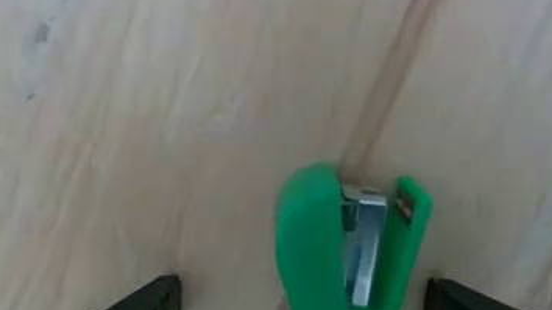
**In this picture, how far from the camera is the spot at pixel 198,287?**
10.7 centimeters

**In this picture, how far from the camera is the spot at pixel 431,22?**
9.2 centimeters

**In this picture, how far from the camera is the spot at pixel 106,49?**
9.4 centimeters

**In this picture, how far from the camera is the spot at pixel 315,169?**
9.7 centimeters

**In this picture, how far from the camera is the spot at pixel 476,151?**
9.8 centimeters

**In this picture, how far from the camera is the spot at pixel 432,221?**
10.2 centimeters

